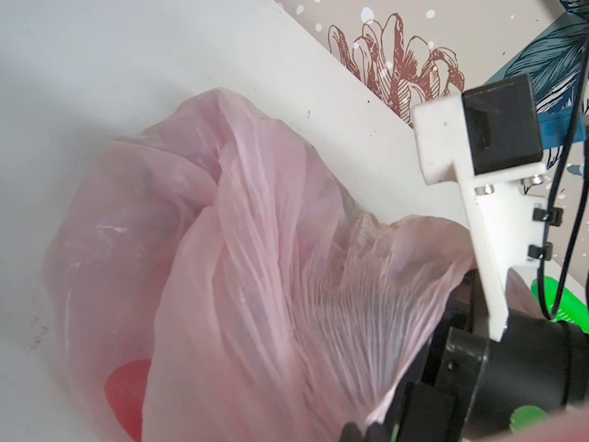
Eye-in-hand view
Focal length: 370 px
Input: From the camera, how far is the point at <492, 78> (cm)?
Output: 50.7 centimetres
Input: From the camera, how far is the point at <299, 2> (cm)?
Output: 50.1 centimetres
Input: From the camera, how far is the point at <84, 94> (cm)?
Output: 27.6 centimetres
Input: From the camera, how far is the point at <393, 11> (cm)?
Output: 48.2 centimetres
